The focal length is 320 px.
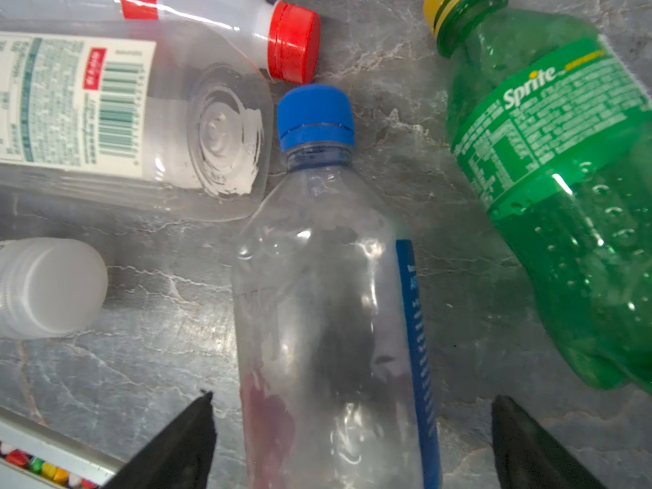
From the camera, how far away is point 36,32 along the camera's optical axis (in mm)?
112

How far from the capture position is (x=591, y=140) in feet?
0.282

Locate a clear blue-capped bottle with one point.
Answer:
(325,302)

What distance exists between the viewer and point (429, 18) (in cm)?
13.8

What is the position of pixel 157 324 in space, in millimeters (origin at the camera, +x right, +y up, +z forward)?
(-86, -38, 176)

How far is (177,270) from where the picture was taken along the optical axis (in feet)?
0.573

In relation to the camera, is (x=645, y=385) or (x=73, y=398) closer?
(x=645, y=385)

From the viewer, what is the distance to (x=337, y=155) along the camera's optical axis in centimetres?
12.1

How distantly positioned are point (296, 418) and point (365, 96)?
137mm

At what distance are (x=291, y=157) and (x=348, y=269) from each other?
50 millimetres

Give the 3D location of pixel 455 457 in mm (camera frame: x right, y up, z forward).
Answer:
(61, -92, 149)

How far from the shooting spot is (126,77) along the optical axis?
0.321 feet

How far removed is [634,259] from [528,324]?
69 millimetres

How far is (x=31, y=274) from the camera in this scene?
13.7 cm

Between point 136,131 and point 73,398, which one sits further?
point 73,398

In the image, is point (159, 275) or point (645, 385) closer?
point (645, 385)

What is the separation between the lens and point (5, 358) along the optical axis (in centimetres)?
19.1

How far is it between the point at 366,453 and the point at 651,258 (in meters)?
0.094
